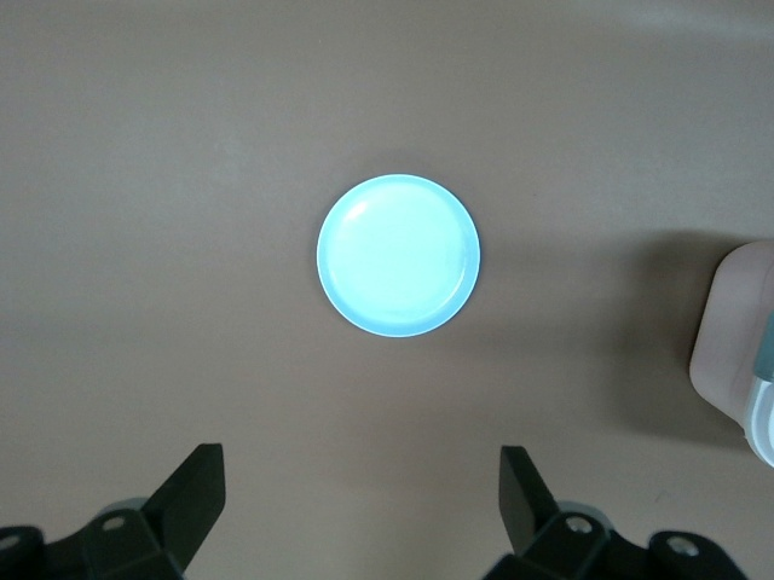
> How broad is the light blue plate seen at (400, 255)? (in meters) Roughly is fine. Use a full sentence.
The estimated width of the light blue plate seen at (400, 255) is 0.19 meters.
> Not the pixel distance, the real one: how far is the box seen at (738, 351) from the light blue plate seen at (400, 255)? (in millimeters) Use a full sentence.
The box seen at (738, 351) and the light blue plate seen at (400, 255) sit about 363 millimeters from each other.
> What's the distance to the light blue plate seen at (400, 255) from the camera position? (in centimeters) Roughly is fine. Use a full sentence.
The light blue plate seen at (400, 255) appears at a camera distance of 54 centimeters.
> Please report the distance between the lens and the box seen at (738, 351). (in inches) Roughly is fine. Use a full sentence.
The box seen at (738, 351) has a depth from the camera of 18 inches.
